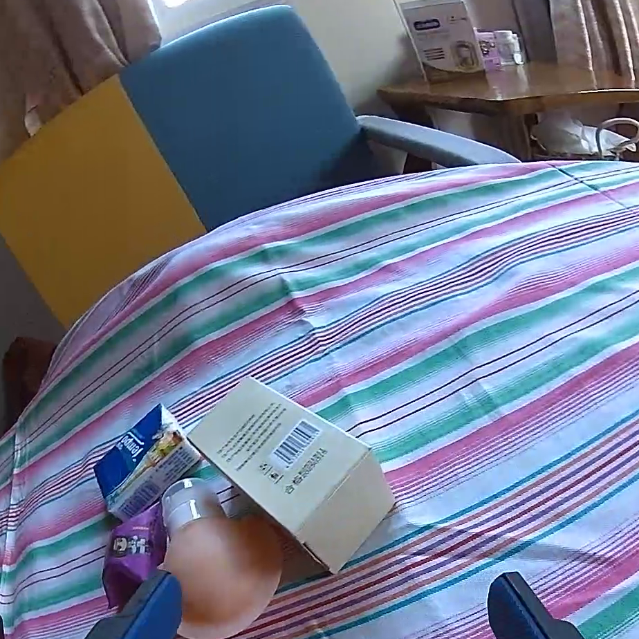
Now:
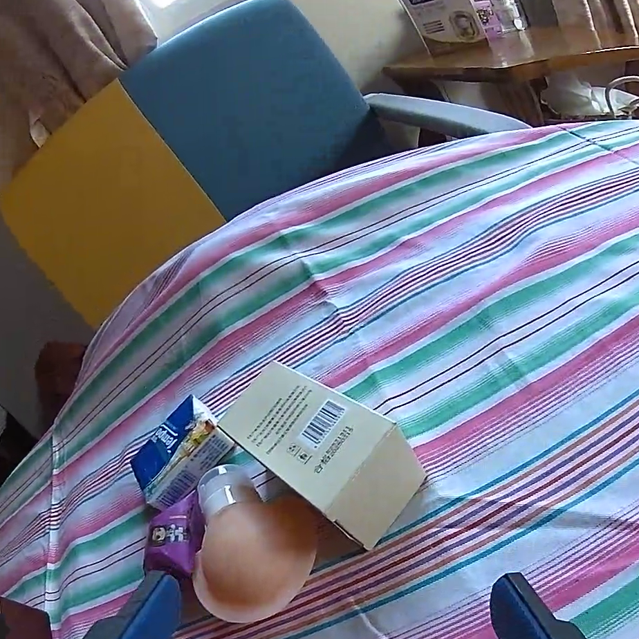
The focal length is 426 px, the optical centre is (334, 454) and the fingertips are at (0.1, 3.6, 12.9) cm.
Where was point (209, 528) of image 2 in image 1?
[173, 542]
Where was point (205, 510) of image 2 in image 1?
[169, 523]
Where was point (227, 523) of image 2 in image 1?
[192, 538]
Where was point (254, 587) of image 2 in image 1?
[216, 604]
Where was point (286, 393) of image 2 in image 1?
[260, 410]
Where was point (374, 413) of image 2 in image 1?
[348, 436]
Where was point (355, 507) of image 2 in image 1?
[324, 530]
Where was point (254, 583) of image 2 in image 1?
[216, 600]
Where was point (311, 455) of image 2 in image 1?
[282, 475]
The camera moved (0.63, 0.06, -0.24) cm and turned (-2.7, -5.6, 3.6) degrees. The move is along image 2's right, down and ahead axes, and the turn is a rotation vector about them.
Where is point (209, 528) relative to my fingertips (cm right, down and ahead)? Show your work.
Same point in image 1: (173, 542)
Lens distortion: too large to triangulate
Depth by eye ≈ 21.7 cm
Right of the camera ≈ -6.6 cm
Down from the camera ≈ 3.9 cm
Offset = (right, down, depth) − fingertips = (-6.6, 3.9, 21.7) − (0.1, 3.6, 12.9) = (-6.7, 0.3, 8.8) cm
Would closing now pinch that exact spot? no
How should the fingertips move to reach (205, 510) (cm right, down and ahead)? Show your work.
Same point in image 1: (169, 523)
Lens distortion: too large to triangulate
Depth by eye ≈ 22.8 cm
Right of the camera ≈ -7.1 cm
Down from the camera ≈ 3.1 cm
Offset = (right, down, depth) − fingertips = (-7.1, 3.1, 22.8) − (0.1, 3.6, 12.9) = (-7.2, -0.5, 9.9) cm
Would closing now pinch that exact spot? no
